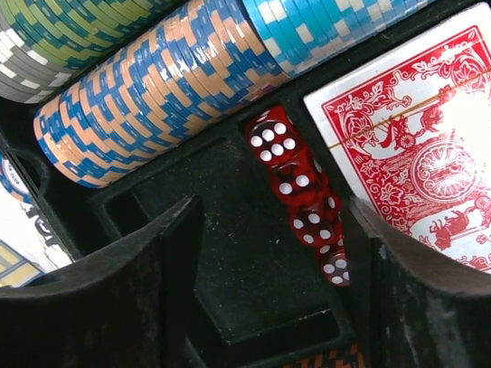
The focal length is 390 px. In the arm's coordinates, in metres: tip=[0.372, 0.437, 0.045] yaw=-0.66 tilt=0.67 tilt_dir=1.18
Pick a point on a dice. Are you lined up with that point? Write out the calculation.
Dice: at (276, 144)
Where the gripper would land if lowered vertically: (274, 202)
Offset right in the picture: about 0.002 m
Offset up in the picture: about 0.023 m
Picture right, in the arm's axes = (cos(yaw), sin(yaw)) = (cos(-0.66), sin(-0.66)) = (0.790, -0.613)
Picture up, in the arm's axes = (-sin(yaw), cos(yaw)) = (0.613, 0.790)
Move = offset right * picture right + offset up * picture up = 0.002 * (0.790, -0.613) + 0.023 * (0.613, 0.790) = (0.016, 0.017) m
Goal = tip + move = (0.372, 0.437) + (0.016, 0.017) = (0.388, 0.454) m
Distance to move = sqrt(0.016^2 + 0.017^2) = 0.023 m
Lined up (within 0.02 m)? 0.023 >= 0.02, so no
